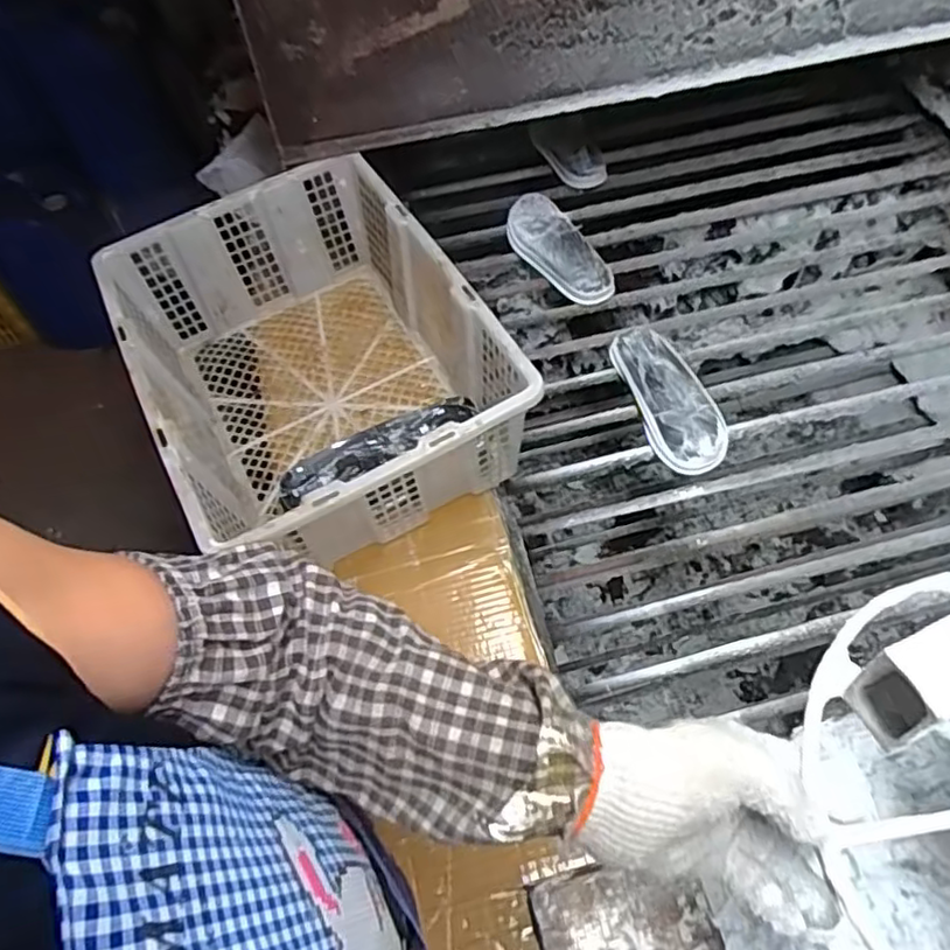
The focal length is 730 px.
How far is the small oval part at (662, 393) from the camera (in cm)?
91.9
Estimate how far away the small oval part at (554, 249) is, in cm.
108.6
